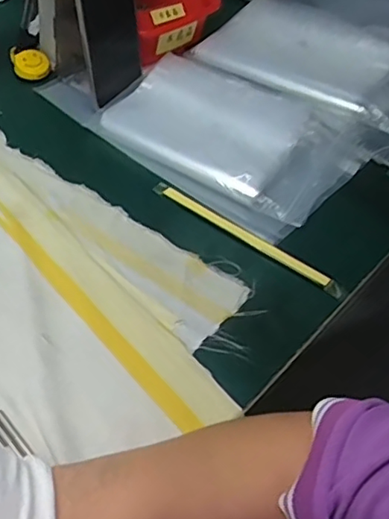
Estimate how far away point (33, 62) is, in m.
0.677
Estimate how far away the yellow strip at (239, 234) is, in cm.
54.3
